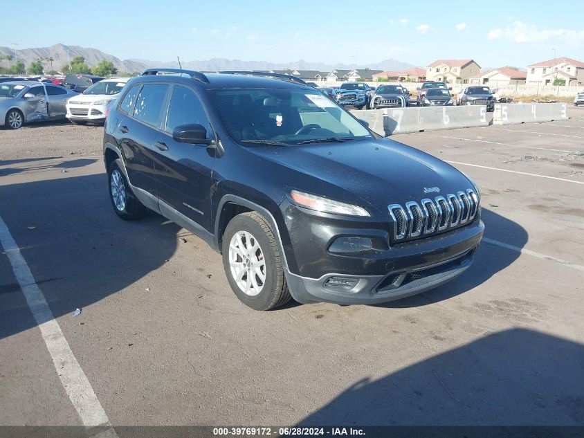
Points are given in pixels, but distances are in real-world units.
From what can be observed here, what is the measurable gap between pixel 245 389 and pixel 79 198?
5.60m

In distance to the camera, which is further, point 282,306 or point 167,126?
point 167,126

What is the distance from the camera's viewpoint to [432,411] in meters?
3.00

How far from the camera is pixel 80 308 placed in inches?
166

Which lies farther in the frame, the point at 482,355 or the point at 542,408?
the point at 482,355

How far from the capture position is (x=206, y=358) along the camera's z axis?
140 inches

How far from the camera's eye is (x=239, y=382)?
327cm

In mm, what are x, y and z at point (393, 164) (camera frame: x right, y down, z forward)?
(858, -463, 4308)

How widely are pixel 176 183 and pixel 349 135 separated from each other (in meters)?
1.79

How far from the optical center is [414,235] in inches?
147

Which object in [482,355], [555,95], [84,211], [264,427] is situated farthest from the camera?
[555,95]

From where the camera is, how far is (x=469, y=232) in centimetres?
419

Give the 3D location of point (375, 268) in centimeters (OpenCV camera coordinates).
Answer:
(58, 35, 355)

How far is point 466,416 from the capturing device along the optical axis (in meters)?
2.96

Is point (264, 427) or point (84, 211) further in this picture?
point (84, 211)

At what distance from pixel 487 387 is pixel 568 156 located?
12256 millimetres

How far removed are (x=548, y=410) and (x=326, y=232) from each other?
5.69 ft

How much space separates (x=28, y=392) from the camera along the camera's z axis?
123 inches

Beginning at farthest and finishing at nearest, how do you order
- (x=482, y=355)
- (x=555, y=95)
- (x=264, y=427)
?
(x=555, y=95), (x=482, y=355), (x=264, y=427)

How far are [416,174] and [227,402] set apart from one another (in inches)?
90.5

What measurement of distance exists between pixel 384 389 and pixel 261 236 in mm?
1419

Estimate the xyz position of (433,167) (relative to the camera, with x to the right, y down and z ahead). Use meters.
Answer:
(1.24, -0.45, 4.44)

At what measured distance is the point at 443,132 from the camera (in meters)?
19.0
